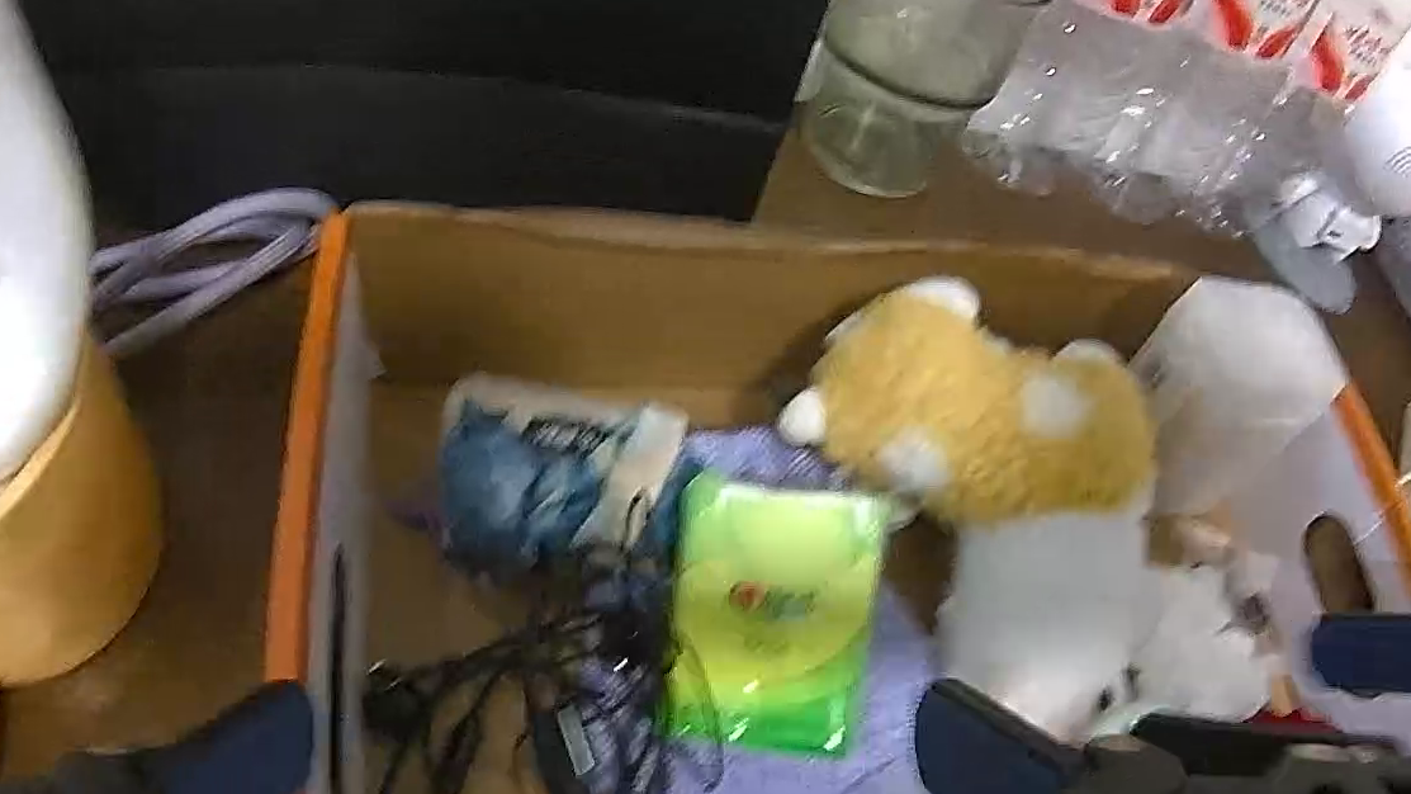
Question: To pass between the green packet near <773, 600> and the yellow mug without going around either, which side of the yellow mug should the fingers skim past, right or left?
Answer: right

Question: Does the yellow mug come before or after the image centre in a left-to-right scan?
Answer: before

